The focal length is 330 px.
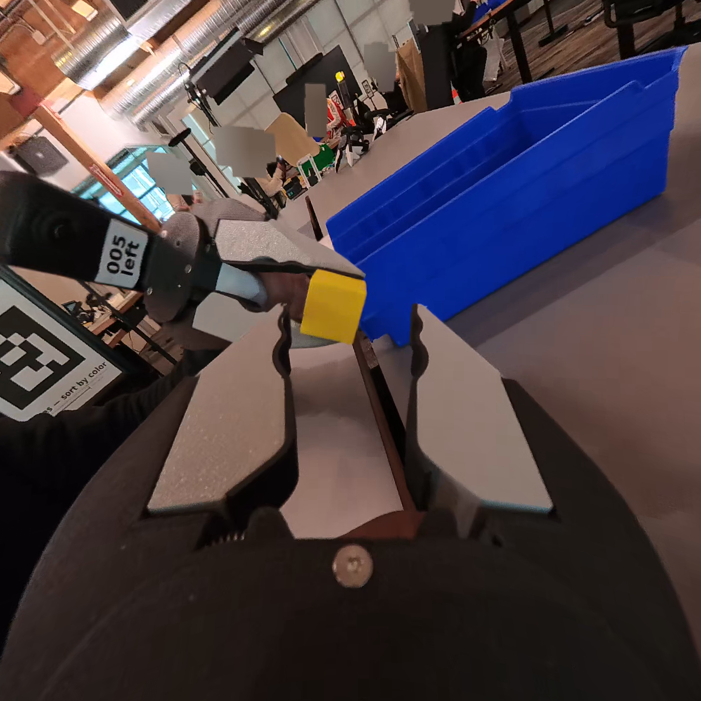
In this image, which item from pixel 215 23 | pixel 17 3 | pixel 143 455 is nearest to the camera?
pixel 143 455

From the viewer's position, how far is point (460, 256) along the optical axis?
278 millimetres

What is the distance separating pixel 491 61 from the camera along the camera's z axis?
3957 millimetres

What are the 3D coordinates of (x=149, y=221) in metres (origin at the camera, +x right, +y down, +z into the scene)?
(-2.763, -1.787, 4.505)

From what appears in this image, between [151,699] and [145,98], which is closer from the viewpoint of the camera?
[151,699]

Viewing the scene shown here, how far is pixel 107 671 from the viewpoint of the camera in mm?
42

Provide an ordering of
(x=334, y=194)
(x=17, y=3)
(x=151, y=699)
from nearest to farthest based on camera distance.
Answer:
(x=151, y=699) < (x=334, y=194) < (x=17, y=3)

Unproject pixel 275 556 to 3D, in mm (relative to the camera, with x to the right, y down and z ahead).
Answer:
(-11, 31, 52)

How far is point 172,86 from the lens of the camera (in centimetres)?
482.7

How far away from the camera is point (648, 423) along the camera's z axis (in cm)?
17.4

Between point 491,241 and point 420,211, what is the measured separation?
7.60 inches

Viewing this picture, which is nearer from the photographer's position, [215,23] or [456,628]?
[456,628]

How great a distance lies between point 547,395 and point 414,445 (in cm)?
18.0

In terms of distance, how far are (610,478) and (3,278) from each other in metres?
0.908

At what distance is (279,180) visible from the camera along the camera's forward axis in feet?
8.174

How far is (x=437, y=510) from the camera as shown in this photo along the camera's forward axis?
0.201 ft

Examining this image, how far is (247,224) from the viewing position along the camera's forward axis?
0.189 metres

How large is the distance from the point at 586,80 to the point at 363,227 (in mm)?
263

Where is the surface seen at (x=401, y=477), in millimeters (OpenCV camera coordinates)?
(35, 87, 234)

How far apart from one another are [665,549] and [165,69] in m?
6.548

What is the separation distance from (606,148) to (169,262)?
32.8cm

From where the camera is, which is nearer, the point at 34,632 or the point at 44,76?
the point at 34,632

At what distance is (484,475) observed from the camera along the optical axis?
0.068 m
